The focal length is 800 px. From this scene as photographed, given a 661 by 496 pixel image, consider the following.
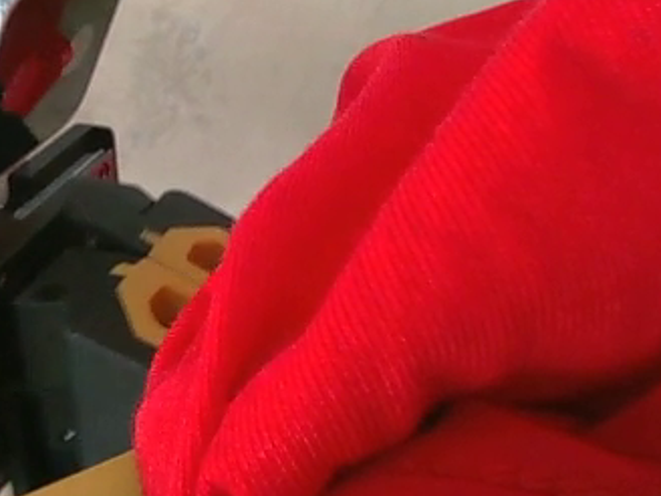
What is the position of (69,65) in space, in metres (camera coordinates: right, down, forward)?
(-0.047, -0.033, 0.136)

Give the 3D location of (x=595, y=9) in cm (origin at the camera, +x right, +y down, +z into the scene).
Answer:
(2.2, -2.0, 6.8)

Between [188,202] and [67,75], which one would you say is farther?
[188,202]

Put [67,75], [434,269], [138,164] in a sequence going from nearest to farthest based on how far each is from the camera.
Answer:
[434,269] → [67,75] → [138,164]

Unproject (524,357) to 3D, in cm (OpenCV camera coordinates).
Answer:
(1.5, 0.8, 6.5)

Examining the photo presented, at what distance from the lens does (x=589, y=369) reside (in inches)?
2.69

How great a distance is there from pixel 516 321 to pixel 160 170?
0.446 meters

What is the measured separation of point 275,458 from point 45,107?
0.097 meters

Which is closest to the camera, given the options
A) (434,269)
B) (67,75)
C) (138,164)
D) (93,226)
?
(434,269)

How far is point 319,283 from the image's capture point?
69 mm

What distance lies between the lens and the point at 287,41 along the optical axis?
0.438 metres

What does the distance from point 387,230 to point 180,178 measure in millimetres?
420

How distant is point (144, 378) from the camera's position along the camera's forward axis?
13.1cm

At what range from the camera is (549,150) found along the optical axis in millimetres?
65

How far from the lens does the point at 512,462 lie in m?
0.065

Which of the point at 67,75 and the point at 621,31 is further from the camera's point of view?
the point at 67,75

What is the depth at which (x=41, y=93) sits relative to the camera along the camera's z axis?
0.432 feet

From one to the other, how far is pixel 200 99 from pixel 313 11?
96mm

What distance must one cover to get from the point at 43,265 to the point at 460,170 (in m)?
0.112

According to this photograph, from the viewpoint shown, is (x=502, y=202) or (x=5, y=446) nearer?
(x=502, y=202)

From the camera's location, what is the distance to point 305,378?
2.43 inches

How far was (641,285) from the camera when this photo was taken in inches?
2.61
